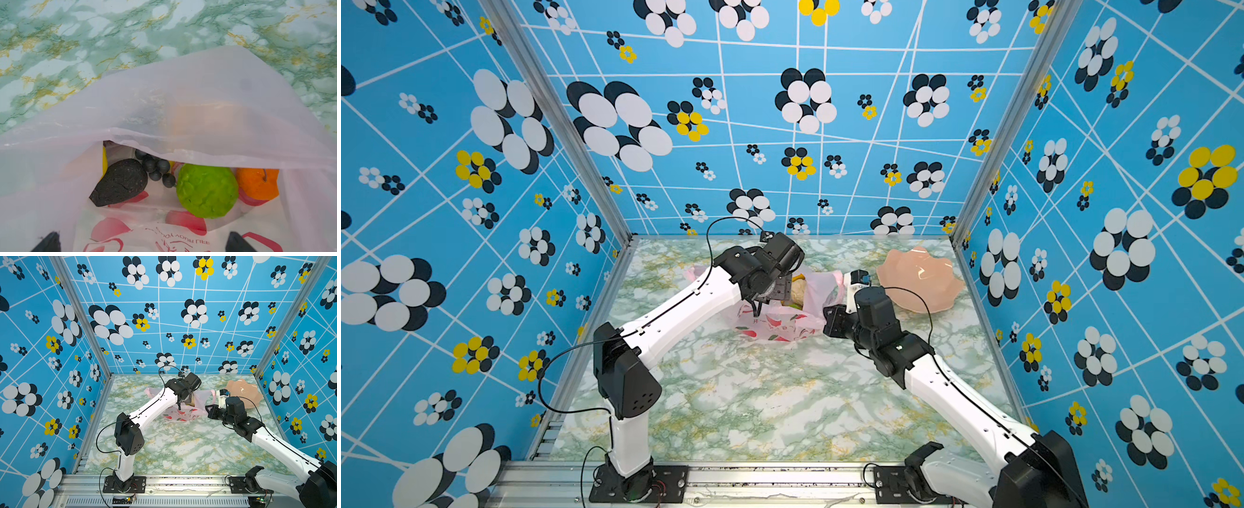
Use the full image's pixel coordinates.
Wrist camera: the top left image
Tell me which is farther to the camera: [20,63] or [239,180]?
[20,63]

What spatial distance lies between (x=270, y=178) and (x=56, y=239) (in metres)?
0.232

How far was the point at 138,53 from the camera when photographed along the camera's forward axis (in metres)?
0.328

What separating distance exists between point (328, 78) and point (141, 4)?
309 millimetres

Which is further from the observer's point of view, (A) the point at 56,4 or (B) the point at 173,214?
(A) the point at 56,4

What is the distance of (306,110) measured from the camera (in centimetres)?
23.7

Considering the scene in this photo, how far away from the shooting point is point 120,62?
1.063 ft

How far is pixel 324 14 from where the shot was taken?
1.133 feet

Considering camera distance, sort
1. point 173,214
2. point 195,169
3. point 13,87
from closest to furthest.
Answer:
point 195,169
point 173,214
point 13,87

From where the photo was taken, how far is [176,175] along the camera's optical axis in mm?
273

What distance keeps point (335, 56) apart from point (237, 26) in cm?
14.7

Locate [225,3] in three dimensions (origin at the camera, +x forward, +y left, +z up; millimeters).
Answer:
(346, -89, 187)

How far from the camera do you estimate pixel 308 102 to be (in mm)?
320

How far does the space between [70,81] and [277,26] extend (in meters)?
0.341

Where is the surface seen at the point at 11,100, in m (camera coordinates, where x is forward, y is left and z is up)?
(0.308, 0.271, 0.042)

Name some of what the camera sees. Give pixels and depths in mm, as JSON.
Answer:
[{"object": "bumpy green fruit", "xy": [210, 194], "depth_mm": 226}, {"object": "dark fruit", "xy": [119, 185], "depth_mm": 246}, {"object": "fake fruits", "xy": [199, 179], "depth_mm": 229}]

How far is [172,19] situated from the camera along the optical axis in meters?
0.340

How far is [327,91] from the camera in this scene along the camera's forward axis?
325 mm
